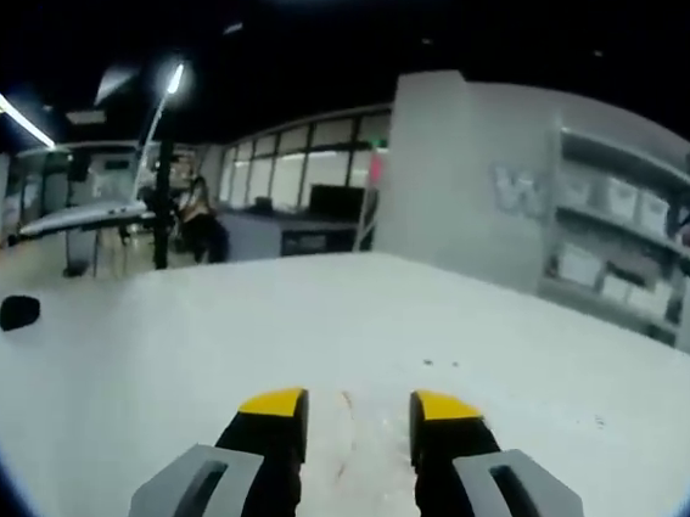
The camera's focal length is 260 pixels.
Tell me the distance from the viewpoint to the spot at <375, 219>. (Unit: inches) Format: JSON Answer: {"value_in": 104}
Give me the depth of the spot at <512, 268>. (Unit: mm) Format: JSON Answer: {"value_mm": 1971}
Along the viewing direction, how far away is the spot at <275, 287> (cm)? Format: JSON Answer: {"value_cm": 45}
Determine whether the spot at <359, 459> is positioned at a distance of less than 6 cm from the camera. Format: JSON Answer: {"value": false}
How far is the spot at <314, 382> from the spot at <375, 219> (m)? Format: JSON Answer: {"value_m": 2.51}
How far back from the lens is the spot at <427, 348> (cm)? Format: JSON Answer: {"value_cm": 31}
